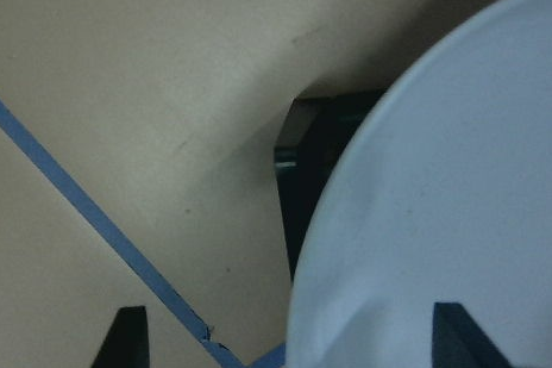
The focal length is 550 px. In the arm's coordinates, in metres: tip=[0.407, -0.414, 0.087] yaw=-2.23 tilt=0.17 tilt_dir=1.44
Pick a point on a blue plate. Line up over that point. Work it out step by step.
Blue plate: at (481, 195)
Spot straight below the gripper: (287, 324)
Gap right in the image ≈ 0.063 m
Gap up in the image ≈ 0.027 m
Image right, in the arm's axes = (cos(yaw), sin(yaw)) = (cos(-2.23), sin(-2.23)) = (-0.612, -0.790)
Image up, in the arm's axes = (-sin(yaw), cos(yaw)) = (0.790, -0.612)
Move = gap right × image right + gap up × image up = 0.063 × (-0.612, -0.790) + 0.027 × (0.790, -0.612) = (-0.017, -0.066) m
Target = tip + move = (0.407, -0.414) + (-0.017, -0.066) = (0.390, -0.480) m
Length of the move = √((-0.017)² + (-0.066)²) = 0.068 m
Lined up before the move (within 0.02 m)? 0.068 ≥ 0.02, so no
